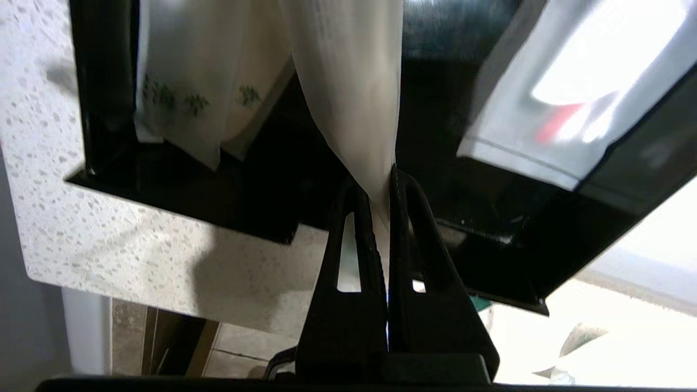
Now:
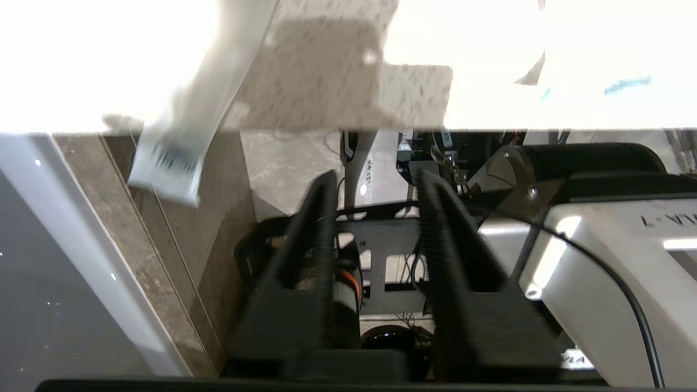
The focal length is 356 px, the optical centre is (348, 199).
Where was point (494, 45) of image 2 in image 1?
[525, 356]
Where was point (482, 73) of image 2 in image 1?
[512, 364]
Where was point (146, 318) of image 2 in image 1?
[100, 348]
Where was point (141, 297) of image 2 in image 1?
[107, 329]
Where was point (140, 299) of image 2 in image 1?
[105, 330]
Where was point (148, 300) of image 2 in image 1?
[111, 331]
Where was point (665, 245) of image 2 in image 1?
out of view
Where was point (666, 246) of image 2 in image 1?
out of view
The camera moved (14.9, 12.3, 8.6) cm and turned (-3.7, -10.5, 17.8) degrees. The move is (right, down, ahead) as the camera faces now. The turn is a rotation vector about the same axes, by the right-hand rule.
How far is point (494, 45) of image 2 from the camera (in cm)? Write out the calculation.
In image 1: (525, 356)
Lens distortion: small
Corrected for the turn = (525, 356) rotated by (3.7, 10.5, -17.8) degrees = (652, 270)
Shift in y = 270 − 45 = 225 px
Pixels from centre = 270 − 199 = 71 px
Depth = (focal length × move down − pixels from centre × move ahead) ÷ shift = (356 × 12.3 − 71 × 8.6) ÷ 225 = (4378.8 − 610.6) ÷ 225 = 3768.2 ÷ 225 = 16.7 cm
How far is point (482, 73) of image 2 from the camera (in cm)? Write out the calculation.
In image 1: (512, 364)
Lens distortion: small
Corrected for the turn = (512, 364) rotated by (3.7, 10.5, -17.8) degrees = (639, 282)
Shift in y = 282 − 73 = 209 px
Pixels from centre = 282 − 199 = 83 px
Depth = (focal length × move down − pixels from centre × move ahead) ÷ shift = (356 × 12.3 − 83 × 8.6) ÷ 209 = (4378.8 − 713.8) ÷ 209 = 3665 ÷ 209 = 17.5 cm
